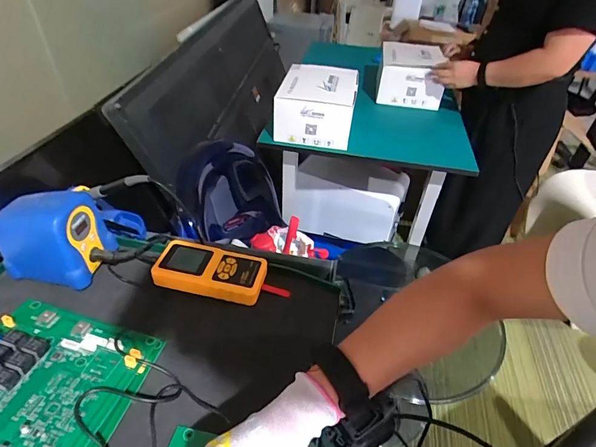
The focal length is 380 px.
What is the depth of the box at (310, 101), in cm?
106.3
